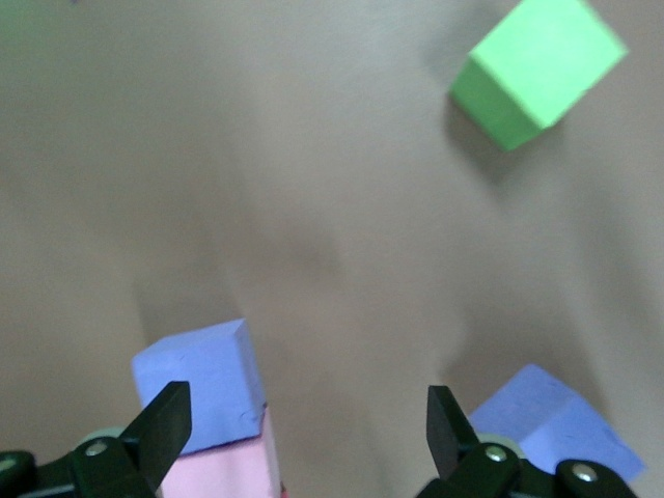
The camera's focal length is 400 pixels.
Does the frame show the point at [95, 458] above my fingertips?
No.
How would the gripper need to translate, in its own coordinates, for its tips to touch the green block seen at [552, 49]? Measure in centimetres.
13 cm to the right; 17 cm up; 7 cm forward.
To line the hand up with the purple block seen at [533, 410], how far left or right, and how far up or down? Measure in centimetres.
13 cm to the right; 4 cm down.
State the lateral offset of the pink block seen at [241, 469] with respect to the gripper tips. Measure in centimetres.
4 cm to the left.
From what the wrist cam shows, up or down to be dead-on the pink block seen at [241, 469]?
Down.
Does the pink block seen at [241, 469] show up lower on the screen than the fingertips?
Yes.
